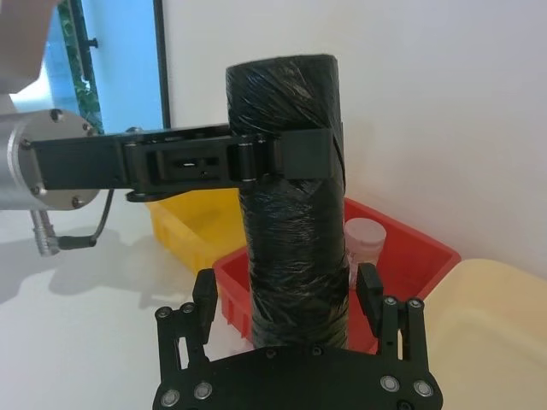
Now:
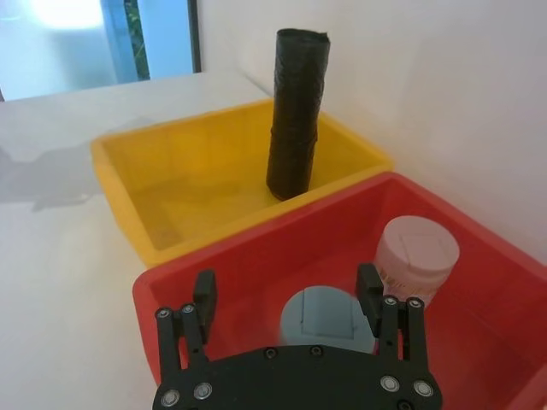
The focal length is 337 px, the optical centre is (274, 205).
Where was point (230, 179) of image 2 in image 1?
[230, 214]
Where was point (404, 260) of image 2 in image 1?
[358, 239]
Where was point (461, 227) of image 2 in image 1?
[386, 222]
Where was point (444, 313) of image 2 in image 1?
[385, 276]
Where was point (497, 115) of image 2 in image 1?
[396, 158]
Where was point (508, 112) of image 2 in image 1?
[401, 156]
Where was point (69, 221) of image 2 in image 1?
[122, 252]
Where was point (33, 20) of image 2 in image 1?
out of view
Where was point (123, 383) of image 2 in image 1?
hidden
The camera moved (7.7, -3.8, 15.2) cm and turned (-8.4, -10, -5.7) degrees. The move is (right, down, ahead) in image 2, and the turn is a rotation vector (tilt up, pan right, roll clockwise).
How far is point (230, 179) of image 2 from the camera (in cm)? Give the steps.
Match in image 1: (230, 214)
Lens distortion: small
Corrected for the turn = (230, 214) rotated by (8.4, 10, 5.7) degrees = (291, 163)
Shift in x = 291 - 230 = 61 px
Pixels from centre = 291 - 274 = 17 px
Depth = (focal length · move right - pixels from centre · move ahead) / shift = (337 · 7.7 - 17 · 15.2) / 61 = (2594.9 - 258.4) / 61 = 2336.5 / 61 = 38.3 cm
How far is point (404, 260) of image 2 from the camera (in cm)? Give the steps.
Match in image 1: (358, 239)
Lens distortion: small
Corrected for the turn = (358, 239) rotated by (8.4, 10, 5.7) degrees = (422, 202)
Shift in y = 202 - 260 = -58 px
Pixels from centre = 202 - 205 = -3 px
Depth = (focal length · move down - pixels from centre · move ahead) / shift = (337 · (-3.8) - (-3) · 15.2) / (-58) = (-1280.6 - (-45.6)) / (-58) = -1235 / (-58) = 21.3 cm
